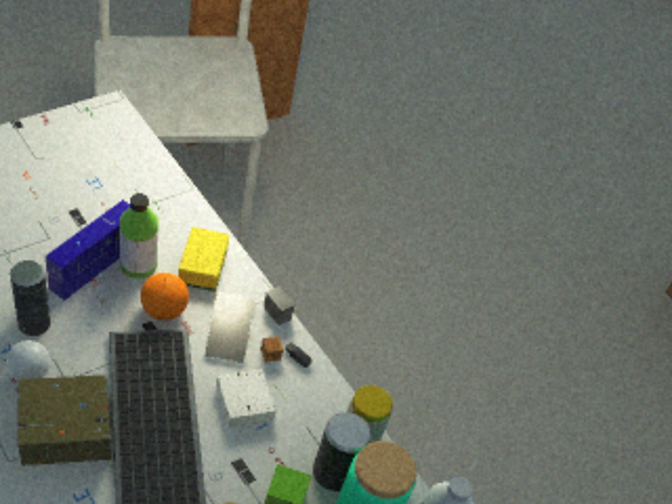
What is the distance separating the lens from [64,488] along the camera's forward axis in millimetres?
1248

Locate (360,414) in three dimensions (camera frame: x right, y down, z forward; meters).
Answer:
(0.033, 0.237, 1.323)

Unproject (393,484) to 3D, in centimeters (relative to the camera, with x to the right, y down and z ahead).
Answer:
(7.5, 30.6, 119.5)

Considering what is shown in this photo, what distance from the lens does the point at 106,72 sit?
2382 millimetres

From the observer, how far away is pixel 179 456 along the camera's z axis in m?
1.30

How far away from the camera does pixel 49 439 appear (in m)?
1.23

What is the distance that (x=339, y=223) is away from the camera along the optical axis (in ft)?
9.21

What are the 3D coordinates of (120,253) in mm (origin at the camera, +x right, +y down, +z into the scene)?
(-369, 0, 1520)

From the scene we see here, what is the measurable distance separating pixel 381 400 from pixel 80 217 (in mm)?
661

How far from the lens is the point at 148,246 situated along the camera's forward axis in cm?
149.0

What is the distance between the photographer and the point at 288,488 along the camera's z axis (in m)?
1.26

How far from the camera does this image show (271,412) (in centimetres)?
137.4

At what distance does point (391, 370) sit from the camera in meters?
2.46
